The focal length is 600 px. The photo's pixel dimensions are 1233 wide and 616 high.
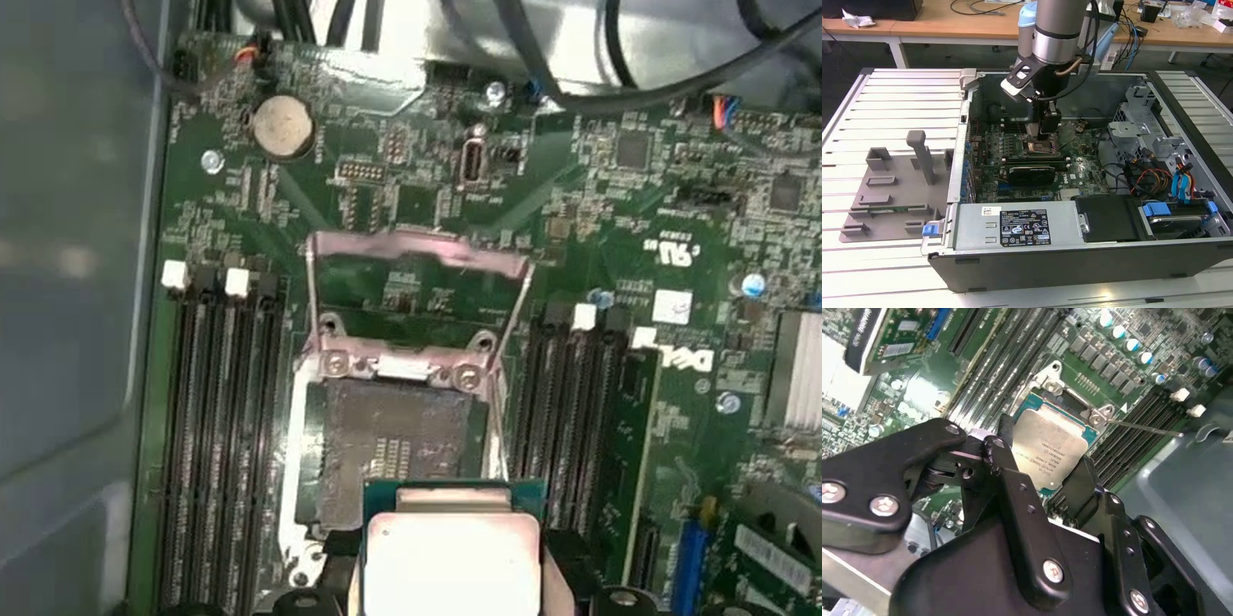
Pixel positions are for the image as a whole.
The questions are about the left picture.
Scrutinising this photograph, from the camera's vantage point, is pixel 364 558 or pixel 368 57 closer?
pixel 364 558

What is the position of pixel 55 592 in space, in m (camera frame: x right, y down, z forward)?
(-0.109, 0.087, 0.182)

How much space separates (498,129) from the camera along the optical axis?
0.216m

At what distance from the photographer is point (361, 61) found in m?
0.214

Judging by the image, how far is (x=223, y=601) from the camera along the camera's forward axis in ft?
0.724

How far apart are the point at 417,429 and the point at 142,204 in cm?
12.4

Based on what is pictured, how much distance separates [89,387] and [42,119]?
8.0 centimetres

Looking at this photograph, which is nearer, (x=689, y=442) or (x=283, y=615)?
(x=283, y=615)

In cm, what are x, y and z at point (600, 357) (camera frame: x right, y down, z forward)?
(6.8, 1.7, 21.4)

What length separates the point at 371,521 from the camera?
14.2 cm

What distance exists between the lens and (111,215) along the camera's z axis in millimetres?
187

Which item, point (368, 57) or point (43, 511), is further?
point (368, 57)

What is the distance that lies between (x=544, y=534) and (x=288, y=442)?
0.110 meters

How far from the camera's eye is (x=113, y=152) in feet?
0.602

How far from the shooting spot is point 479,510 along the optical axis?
14.3cm

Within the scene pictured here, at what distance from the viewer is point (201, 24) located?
0.223 m

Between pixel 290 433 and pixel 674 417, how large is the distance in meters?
0.143

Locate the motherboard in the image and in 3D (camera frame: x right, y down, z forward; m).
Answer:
(664,209), at (0.093, -0.036, 0.218)

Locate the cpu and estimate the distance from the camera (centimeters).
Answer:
[450,591], 14.1 centimeters
